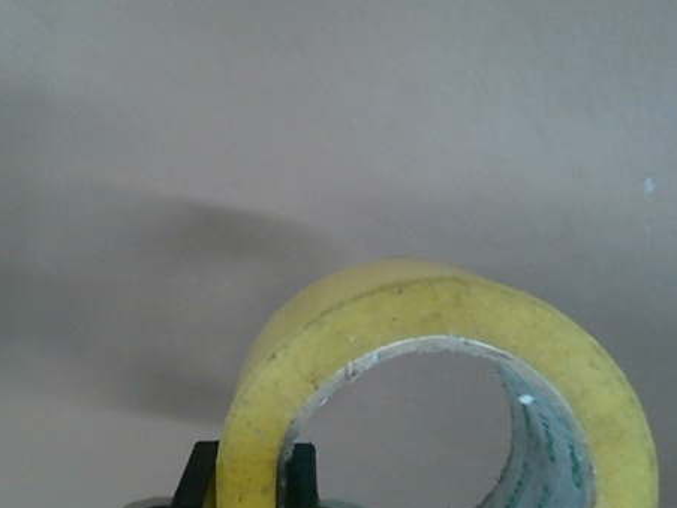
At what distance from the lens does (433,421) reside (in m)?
0.324

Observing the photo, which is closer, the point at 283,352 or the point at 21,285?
the point at 283,352

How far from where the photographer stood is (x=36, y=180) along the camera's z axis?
0.263 meters

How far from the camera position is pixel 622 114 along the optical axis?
0.300 m

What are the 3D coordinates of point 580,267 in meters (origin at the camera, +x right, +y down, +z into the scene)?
(0.126, 0.008, 0.316)

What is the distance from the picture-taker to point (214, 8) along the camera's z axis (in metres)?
0.259

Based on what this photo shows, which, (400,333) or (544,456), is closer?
(400,333)

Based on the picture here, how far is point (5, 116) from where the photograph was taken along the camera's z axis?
0.254 metres

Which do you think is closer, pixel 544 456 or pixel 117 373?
pixel 544 456

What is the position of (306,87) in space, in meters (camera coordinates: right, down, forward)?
(-0.016, -0.077, 0.273)

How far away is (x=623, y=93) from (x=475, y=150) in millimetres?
77

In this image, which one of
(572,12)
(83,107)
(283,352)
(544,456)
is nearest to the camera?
(283,352)

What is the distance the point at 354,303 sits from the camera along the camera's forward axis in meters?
0.136

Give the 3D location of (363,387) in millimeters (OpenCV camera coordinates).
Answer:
(13, 72, 312)

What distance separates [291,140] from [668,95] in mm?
187

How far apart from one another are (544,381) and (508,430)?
21.0cm

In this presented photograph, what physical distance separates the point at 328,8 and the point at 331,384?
0.192 m

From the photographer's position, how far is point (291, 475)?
0.452 ft

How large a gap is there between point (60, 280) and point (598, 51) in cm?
28.3

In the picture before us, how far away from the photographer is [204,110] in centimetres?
26.8

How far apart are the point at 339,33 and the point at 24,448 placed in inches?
10.39

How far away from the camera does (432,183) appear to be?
293mm

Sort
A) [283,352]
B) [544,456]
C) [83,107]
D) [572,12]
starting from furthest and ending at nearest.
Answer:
1. [572,12]
2. [83,107]
3. [544,456]
4. [283,352]
